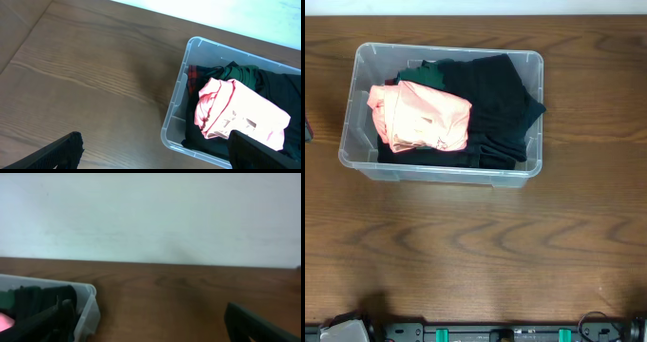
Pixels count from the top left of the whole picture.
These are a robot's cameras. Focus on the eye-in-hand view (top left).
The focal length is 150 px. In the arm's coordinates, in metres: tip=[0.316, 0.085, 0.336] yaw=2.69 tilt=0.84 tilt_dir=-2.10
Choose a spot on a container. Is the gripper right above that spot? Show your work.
Container: pixel (177, 127)
Going straight down, the gripper lands at: (139, 143)
Error right in the image ≈ 0.104 m
Error up in the image ≈ 0.045 m
Image right, in the arm's axes = (cos(yaw), sin(yaw)) = (cos(2.69), sin(2.69)) = (-0.900, 0.436)
Image up, in the arm's axes = (-sin(yaw), cos(yaw)) = (-0.436, -0.900)
Move = error right × image right + error up × image up = 0.104 × (-0.900, 0.436) + 0.045 × (-0.436, -0.900) = (-0.113, 0.005) m
Target = tip + move = (0.316, 0.085) + (-0.113, 0.005) = (0.203, 0.090) m
Length of the move = √((-0.113)² + 0.005²) = 0.113 m
Lined up (within 0.02 m)? 0.113 ≥ 0.02, so no
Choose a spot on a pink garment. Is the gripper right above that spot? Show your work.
Pink garment: pixel (240, 112)
Going straight down, the gripper lands at: (139, 143)
Error right in the image ≈ 0.191 m
Error up in the image ≈ 0.056 m
Image right, in the arm's axes = (cos(yaw), sin(yaw)) = (cos(2.69), sin(2.69)) = (-0.900, 0.436)
Image up, in the arm's axes = (-sin(yaw), cos(yaw)) = (-0.436, -0.900)
Move = error right × image right + error up × image up = 0.191 × (-0.900, 0.436) + 0.056 × (-0.436, -0.900) = (-0.196, 0.033) m
Target = tip + move = (0.316, 0.085) + (-0.196, 0.033) = (0.120, 0.118) m
Length of the move = √((-0.196)² + 0.033²) = 0.199 m
Lined up (within 0.02 m)? 0.199 ≥ 0.02, so no
